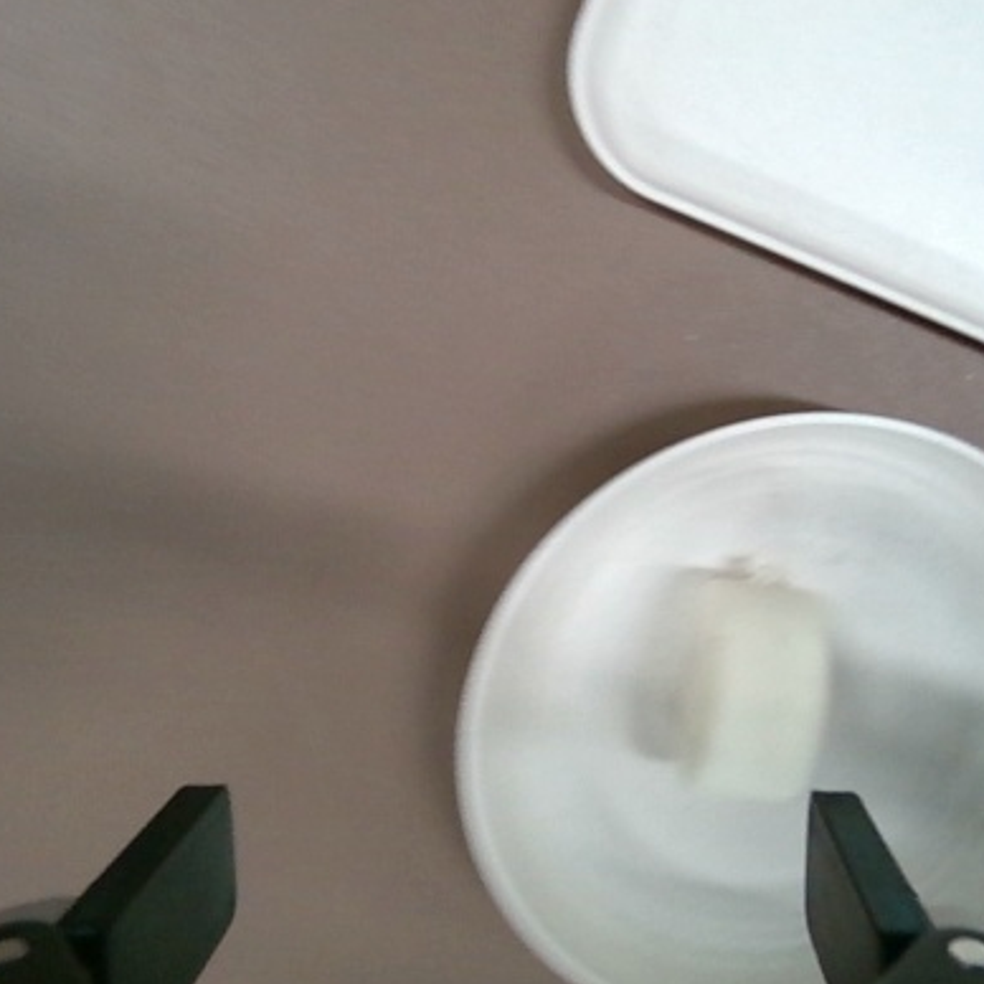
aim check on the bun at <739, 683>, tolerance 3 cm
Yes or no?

no

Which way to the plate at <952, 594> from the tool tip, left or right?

Right.

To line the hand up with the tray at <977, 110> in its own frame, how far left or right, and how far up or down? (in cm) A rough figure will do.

It's 12 cm to the right and 15 cm up.

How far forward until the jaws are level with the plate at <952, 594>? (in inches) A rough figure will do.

6 in from the fingertips.

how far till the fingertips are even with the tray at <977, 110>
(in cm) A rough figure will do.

About 12 cm, forward only.

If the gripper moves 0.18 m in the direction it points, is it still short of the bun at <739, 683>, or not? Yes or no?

no

